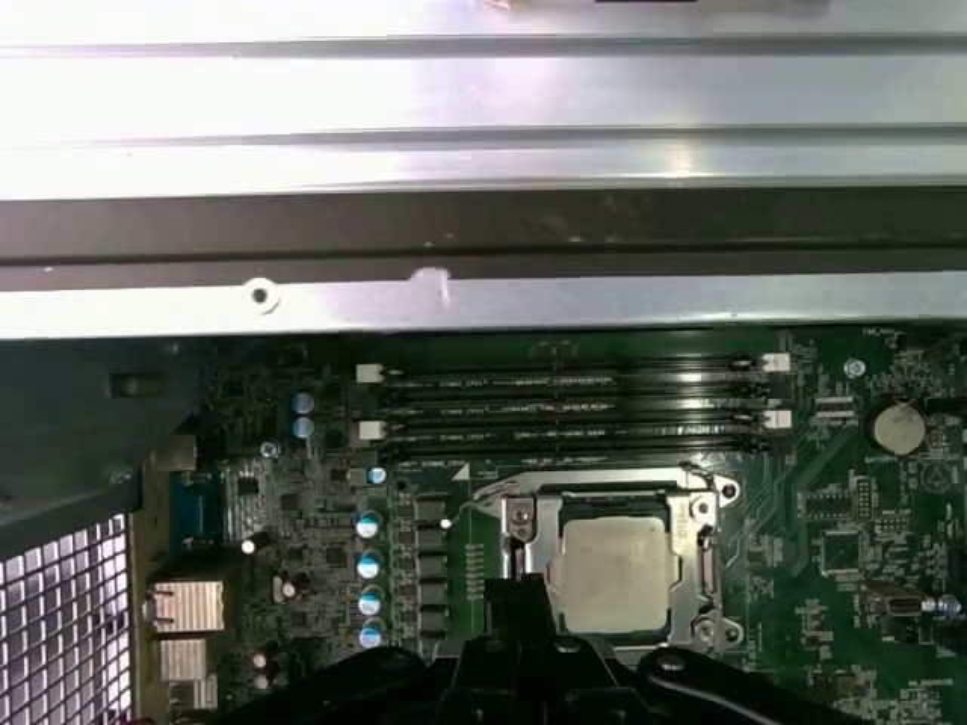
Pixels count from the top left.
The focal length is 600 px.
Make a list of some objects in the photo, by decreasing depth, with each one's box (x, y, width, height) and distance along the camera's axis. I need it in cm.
1. green computer motherboard: [172, 326, 795, 397]; 23.3 cm
2. black RAM slot: [381, 369, 385, 27]; 23.0 cm
3. black RAM slot: [388, 409, 374, 31]; 23.0 cm
4. black RAM slot: [376, 396, 392, 28]; 23.0 cm
5. black RAM slot: [379, 423, 379, 24]; 22.9 cm
6. black RAM slot: [376, 379, 398, 30]; 22.8 cm
7. metal CPU socket bracket: [500, 467, 243, 192]; 22.3 cm
8. blue silver capacitor: [358, 618, 27, 31]; 22.3 cm
9. blue silver capacitor: [355, 511, 26, 28]; 22.0 cm
10. blue silver capacitor: [292, 391, 24, 24]; 22.0 cm
11. blue silver capacitor: [358, 585, 26, 31]; 21.9 cm
12. blue silver capacitor: [292, 417, 24, 23]; 21.9 cm
13. blue silver capacitor: [357, 550, 25, 30]; 21.9 cm
14. metal mesh grille: [0, 517, 131, 208]; 16.0 cm
15. black plastic part: [638, 648, 225, 77]; 10.0 cm

